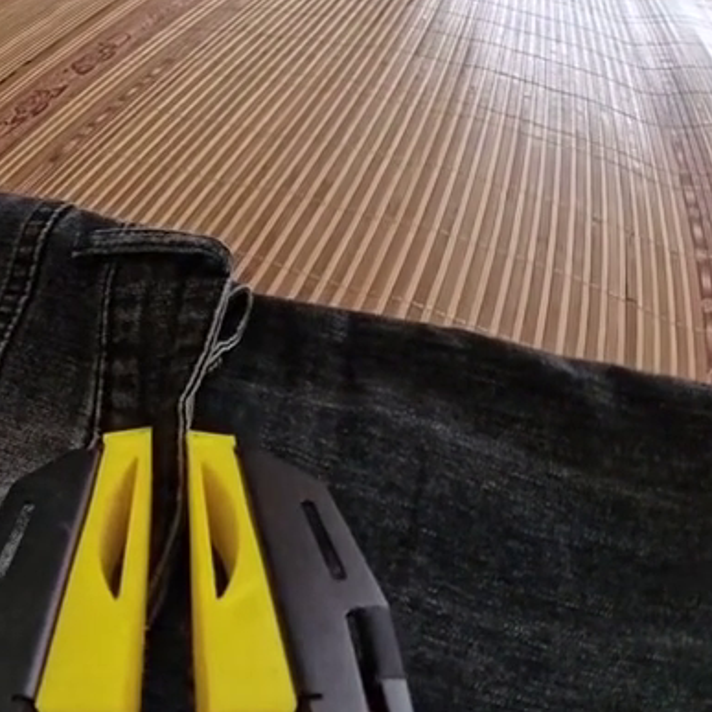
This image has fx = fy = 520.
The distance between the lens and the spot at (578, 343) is 333 mm.
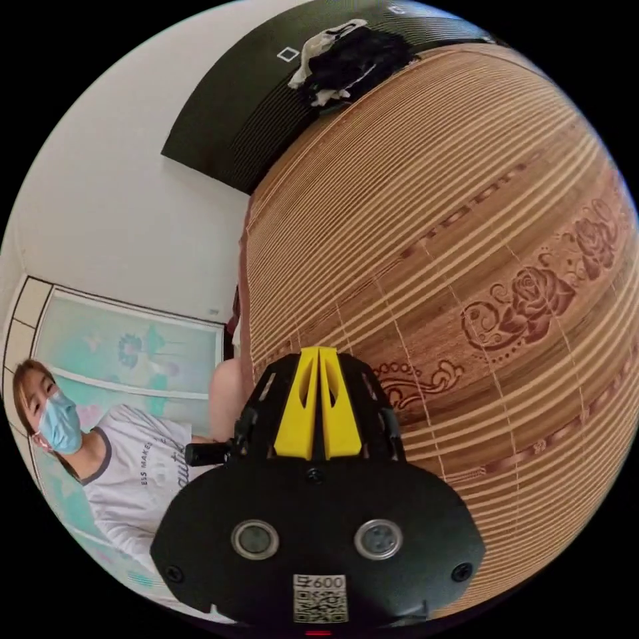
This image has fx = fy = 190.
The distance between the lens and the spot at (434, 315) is 207 mm.
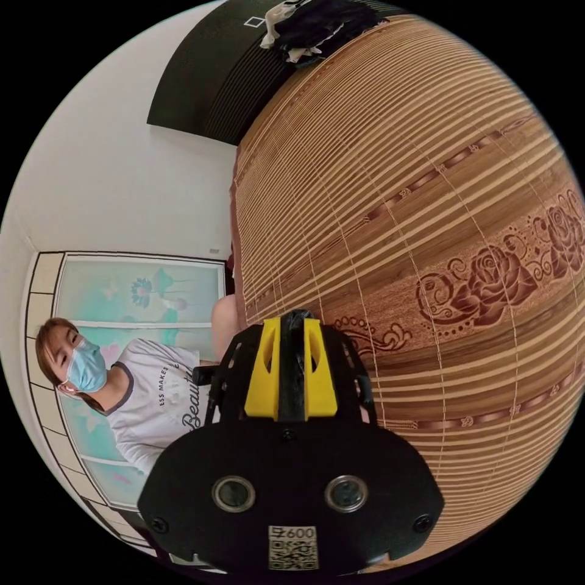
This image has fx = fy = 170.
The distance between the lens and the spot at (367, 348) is 227 mm.
